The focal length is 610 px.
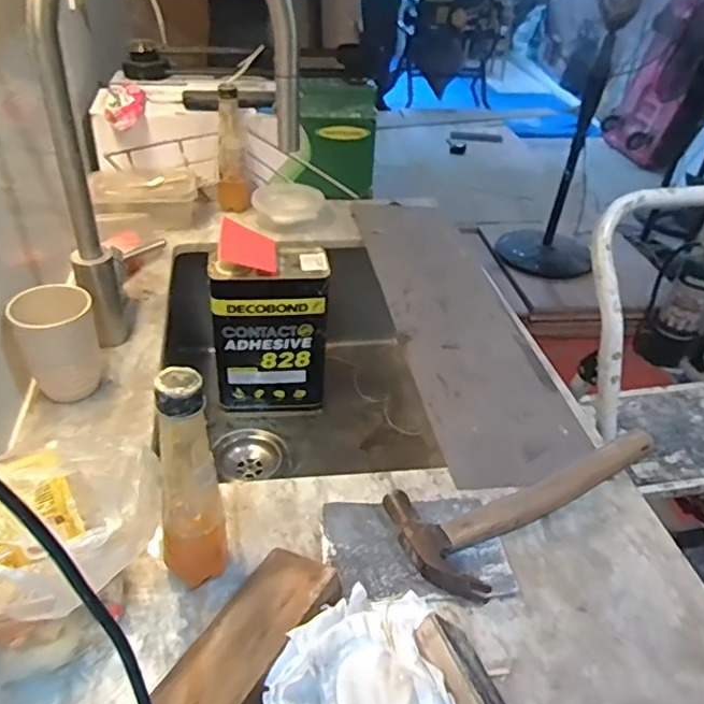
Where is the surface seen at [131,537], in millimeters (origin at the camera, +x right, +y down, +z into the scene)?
(-152, 128, 406)

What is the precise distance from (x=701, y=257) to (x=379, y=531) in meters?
2.009

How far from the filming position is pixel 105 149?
962 millimetres

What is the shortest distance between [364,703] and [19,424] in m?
0.414

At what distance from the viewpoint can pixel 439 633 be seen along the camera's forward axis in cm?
38.6

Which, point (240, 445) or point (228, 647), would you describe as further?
point (240, 445)

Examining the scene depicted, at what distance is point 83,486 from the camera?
1.383 ft

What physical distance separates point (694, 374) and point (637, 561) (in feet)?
6.869

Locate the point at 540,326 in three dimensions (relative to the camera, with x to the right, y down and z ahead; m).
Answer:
(0.658, -0.087, 2.202)

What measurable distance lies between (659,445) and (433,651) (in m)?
0.669

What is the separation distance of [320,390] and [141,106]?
1.681 feet

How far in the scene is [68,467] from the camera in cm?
41.2

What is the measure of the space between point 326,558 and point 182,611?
0.119 meters

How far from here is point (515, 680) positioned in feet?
1.392

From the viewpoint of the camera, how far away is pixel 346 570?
0.480 metres

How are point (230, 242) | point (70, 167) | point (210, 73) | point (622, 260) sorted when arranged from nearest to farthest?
1. point (70, 167)
2. point (230, 242)
3. point (210, 73)
4. point (622, 260)

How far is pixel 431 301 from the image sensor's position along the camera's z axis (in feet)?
2.765

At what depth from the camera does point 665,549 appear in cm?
53.3

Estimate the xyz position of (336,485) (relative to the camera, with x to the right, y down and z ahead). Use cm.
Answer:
(-1.4, 12.4, 55.8)

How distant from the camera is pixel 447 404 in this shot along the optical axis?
0.667m

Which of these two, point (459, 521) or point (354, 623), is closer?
point (354, 623)

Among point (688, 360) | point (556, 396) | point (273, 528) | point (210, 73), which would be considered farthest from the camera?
point (688, 360)
